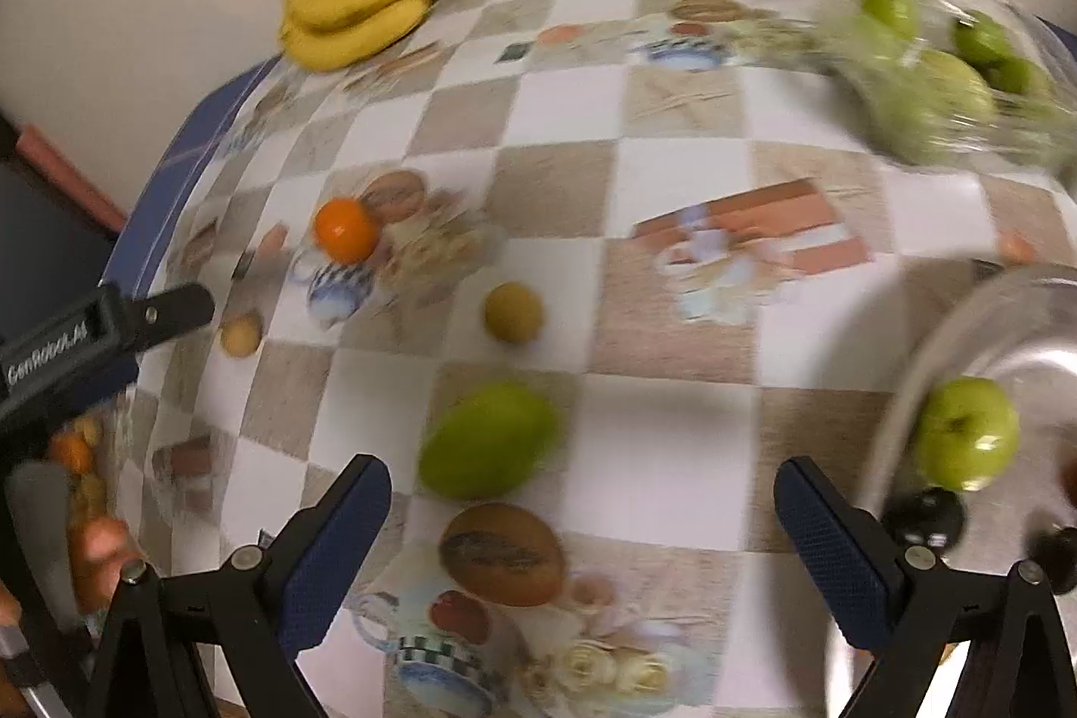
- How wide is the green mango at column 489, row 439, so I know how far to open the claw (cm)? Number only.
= 3.7
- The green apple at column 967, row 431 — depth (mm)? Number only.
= 98
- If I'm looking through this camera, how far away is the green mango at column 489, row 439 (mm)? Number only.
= 147
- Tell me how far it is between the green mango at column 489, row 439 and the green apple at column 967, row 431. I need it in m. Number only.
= 0.151
